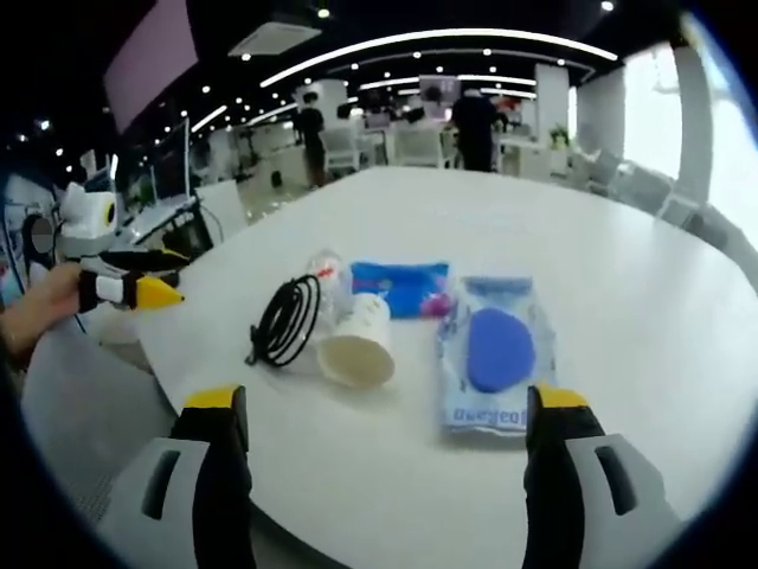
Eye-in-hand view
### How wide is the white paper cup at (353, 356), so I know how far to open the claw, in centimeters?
6.0 cm

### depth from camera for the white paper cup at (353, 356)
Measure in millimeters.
209 mm

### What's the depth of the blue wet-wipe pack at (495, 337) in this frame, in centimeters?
24.6 cm

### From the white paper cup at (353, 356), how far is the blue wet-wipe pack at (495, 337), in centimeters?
15.1 cm

